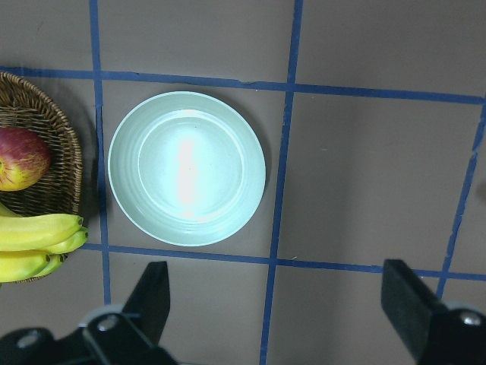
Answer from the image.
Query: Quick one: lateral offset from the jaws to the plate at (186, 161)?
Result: 9.8 centimetres to the left.
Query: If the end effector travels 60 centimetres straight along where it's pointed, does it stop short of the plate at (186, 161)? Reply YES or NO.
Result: NO.
